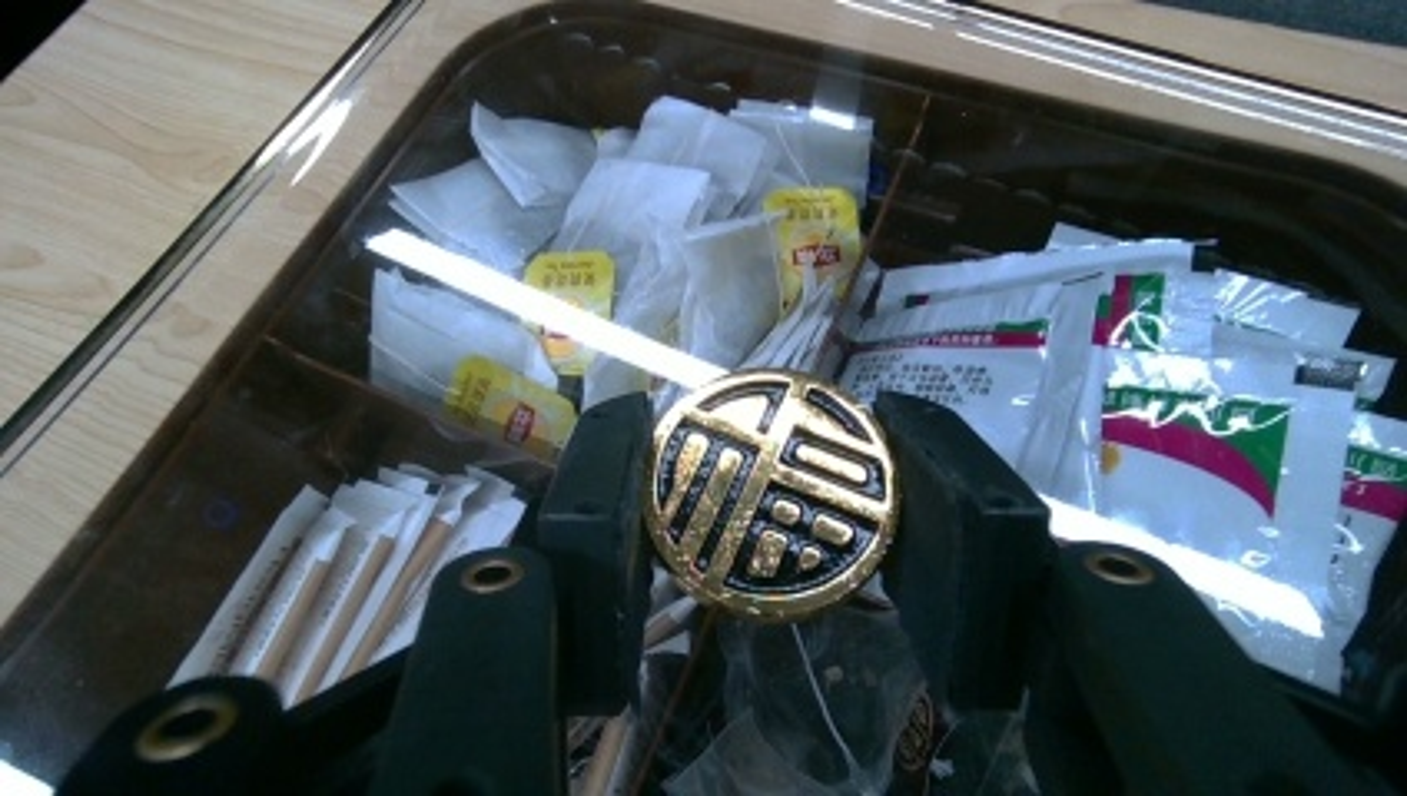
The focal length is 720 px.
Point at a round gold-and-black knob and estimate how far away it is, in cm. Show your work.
Pixel: (771, 495)
Opposite edges: (773, 373), (773, 618)
Size in pixels = 618 - 373 = 245 px
Actual size ≈ 3.0 cm
Distance from the camera = focal length · actual size / size in pixels = 720 · 3.0 / 245 = 8.8 cm
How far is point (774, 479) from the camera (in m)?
0.088
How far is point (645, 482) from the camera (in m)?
0.089
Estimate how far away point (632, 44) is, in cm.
20.7
